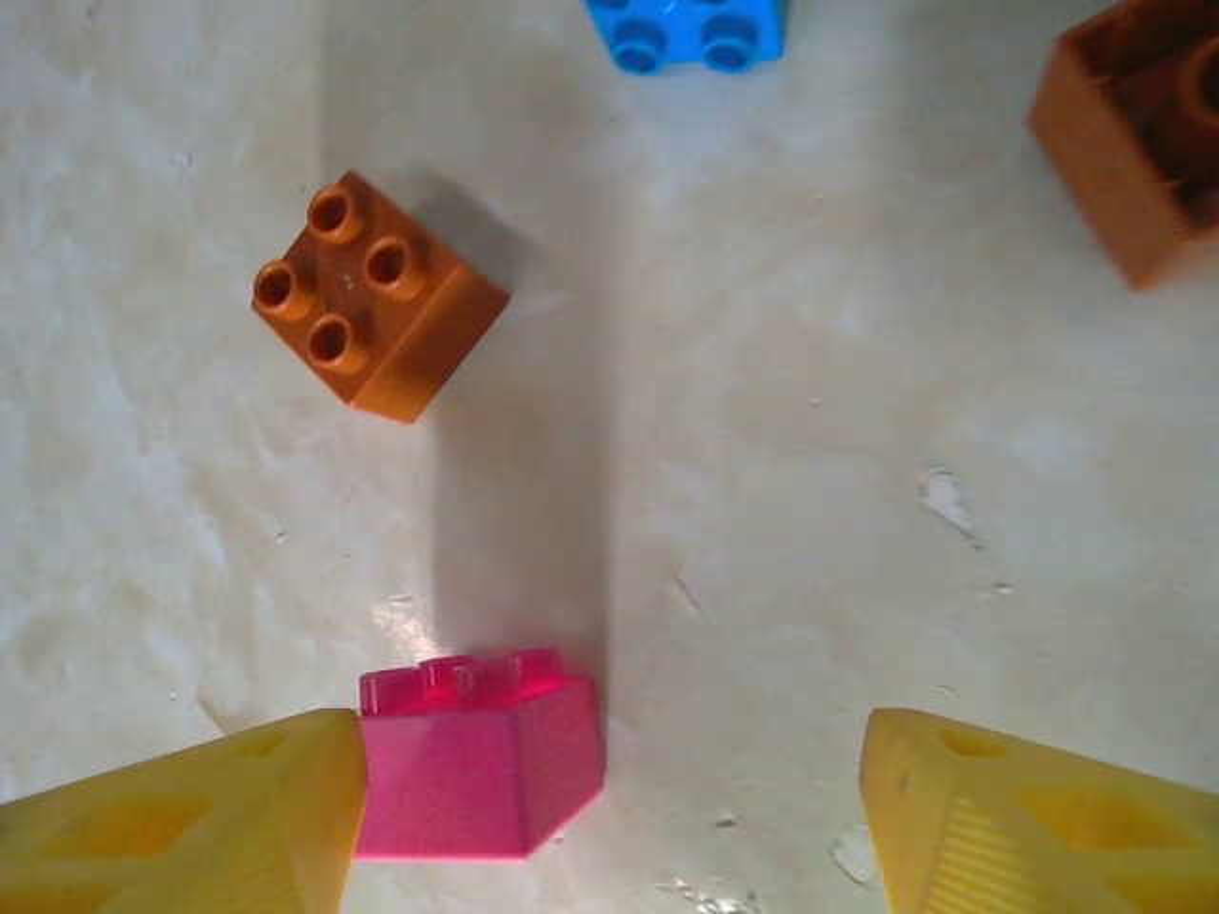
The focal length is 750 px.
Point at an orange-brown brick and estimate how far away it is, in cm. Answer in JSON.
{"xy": [370, 296], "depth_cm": 12.8}
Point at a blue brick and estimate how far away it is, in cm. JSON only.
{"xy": [730, 37], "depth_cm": 12.1}
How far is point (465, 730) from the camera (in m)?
0.099
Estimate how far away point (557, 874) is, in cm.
12.5
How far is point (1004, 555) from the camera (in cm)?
11.0
